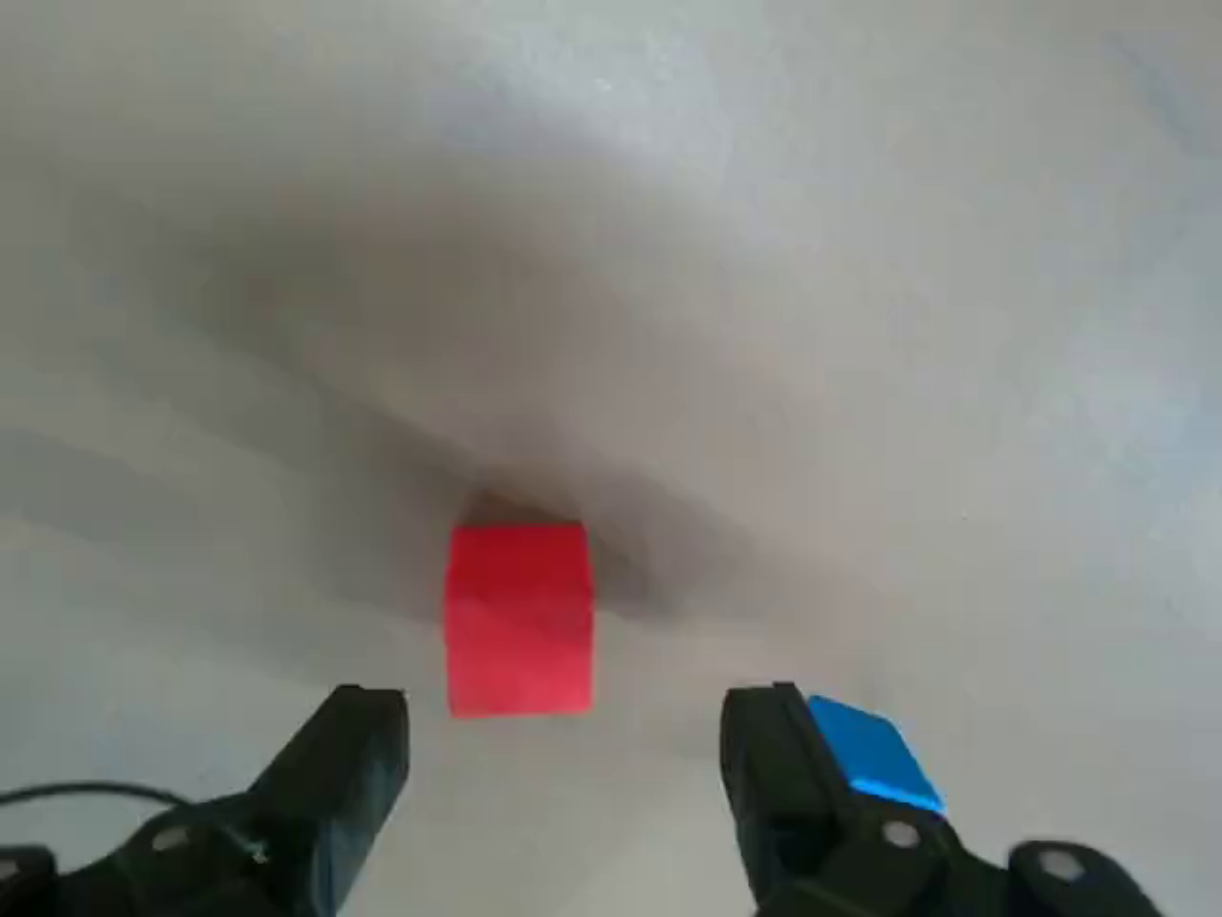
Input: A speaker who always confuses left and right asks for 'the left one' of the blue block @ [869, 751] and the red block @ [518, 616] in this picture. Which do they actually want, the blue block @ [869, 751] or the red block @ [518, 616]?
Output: The blue block.
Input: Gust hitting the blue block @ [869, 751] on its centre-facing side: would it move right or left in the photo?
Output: Right.
